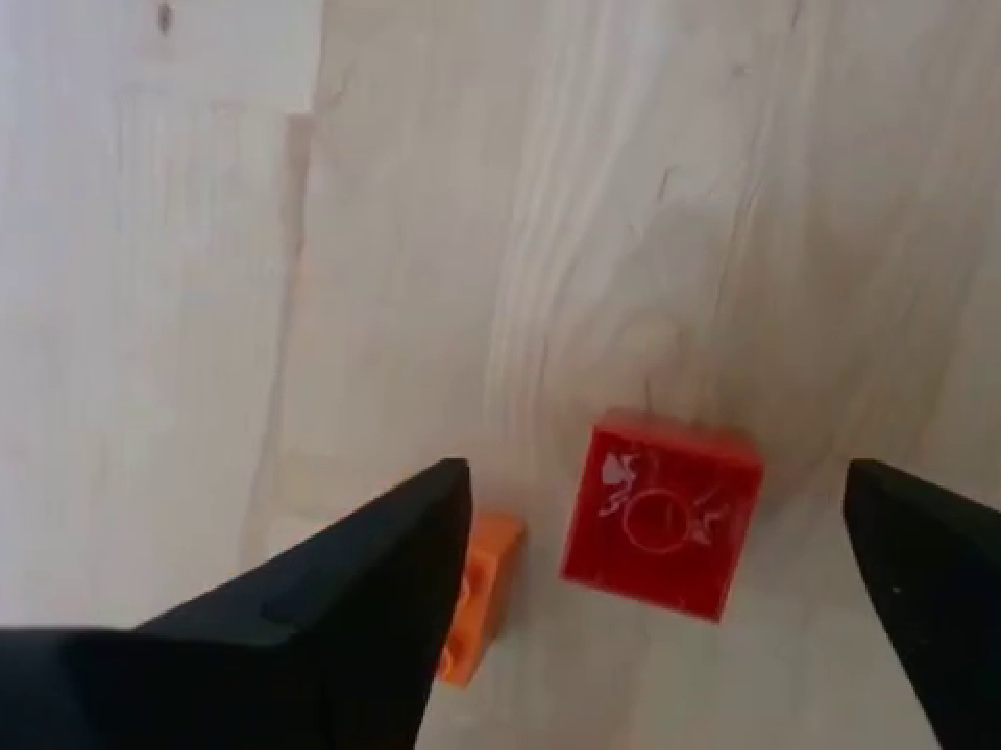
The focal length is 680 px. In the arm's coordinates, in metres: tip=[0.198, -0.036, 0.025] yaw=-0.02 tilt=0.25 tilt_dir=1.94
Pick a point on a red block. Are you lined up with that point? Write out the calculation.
Red block: pixel (672, 476)
Where the gripper would land: (654, 484)
Error right in the image ≈ 0.003 m
Error up in the image ≈ 0.002 m
Image right, in the arm's axes = (cos(yaw), sin(yaw)) = (cos(-0.02), sin(-0.02)) = (1.000, -0.020)
Image up, in the arm's axes = (-sin(yaw), cos(yaw)) = (0.020, 1.000)
Move = error right × image right + error up × image up = 0.003 × (1.000, -0.020) + 0.002 × (0.020, 1.000) = (0.003, 0.002) m
Target = tip + move = (0.198, -0.036) + (0.003, 0.002) = (0.201, -0.034) m
Distance to move = √(0.003² + 0.002²) = 0.004 m
Lined up (within 0.02 m)? 0.004 < 0.02, so yes
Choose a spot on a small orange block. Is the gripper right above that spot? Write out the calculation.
Small orange block: pixel (495, 530)
Where the gripper would land: (654, 484)
Error right in the image ≈ -0.033 m
Error up in the image ≈ -0.015 m
Image right, in the arm's axes = (cos(yaw), sin(yaw)) = (cos(-0.02), sin(-0.02)) = (1.000, -0.020)
Image up, in the arm's axes = (-sin(yaw), cos(yaw)) = (0.020, 1.000)
Move = error right × image right + error up × image up = -0.033 × (1.000, -0.020) + (-0.015) × (0.020, 1.000) = (-0.033, -0.014) m
Target = tip + move = (0.198, -0.036) + (-0.033, -0.014) = (0.165, -0.050) m
Distance to move = √((-0.033)² + (-0.014)²) = 0.036 m
Lined up (within 0.02 m)? 0.036 ≥ 0.02, so no
